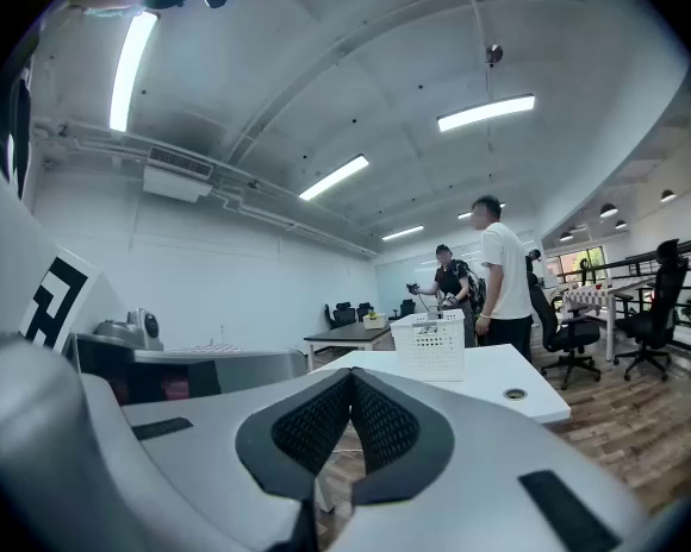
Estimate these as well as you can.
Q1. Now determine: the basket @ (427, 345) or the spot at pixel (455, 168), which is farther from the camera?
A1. spot at pixel (455, 168)

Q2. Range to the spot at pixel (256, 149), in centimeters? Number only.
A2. 243.5

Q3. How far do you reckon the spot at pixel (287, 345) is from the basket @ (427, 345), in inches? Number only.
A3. 134.5

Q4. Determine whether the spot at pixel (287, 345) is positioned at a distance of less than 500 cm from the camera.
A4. Yes.

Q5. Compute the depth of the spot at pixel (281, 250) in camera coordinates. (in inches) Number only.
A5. 148.1

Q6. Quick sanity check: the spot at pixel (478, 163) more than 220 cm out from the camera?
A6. Yes.

